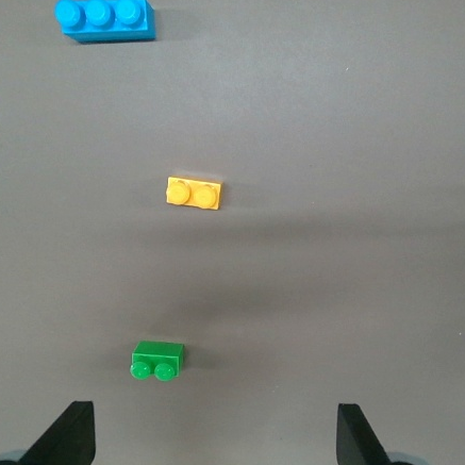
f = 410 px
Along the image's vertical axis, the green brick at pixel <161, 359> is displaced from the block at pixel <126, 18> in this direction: down.
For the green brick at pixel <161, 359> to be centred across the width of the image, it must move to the right.
